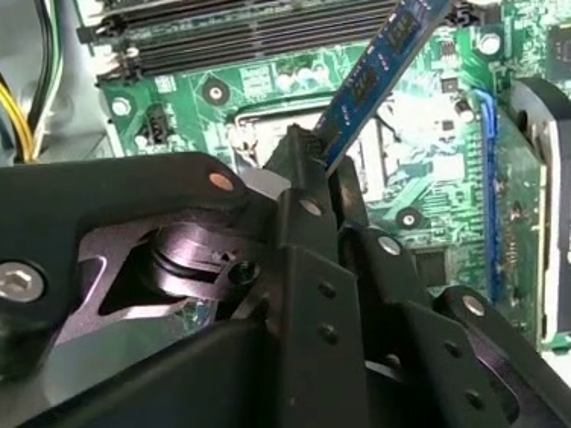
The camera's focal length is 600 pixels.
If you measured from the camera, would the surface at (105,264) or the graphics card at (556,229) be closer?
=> The surface at (105,264)
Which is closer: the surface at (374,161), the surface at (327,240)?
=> The surface at (327,240)
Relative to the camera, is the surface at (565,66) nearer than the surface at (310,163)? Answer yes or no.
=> No
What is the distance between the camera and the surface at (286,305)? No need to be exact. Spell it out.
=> Nine centimetres
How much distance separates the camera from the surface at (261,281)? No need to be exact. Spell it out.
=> Eleven centimetres
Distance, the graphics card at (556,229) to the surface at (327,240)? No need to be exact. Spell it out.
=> Twelve centimetres
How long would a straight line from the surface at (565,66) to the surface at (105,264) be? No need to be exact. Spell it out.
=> Twenty-one centimetres
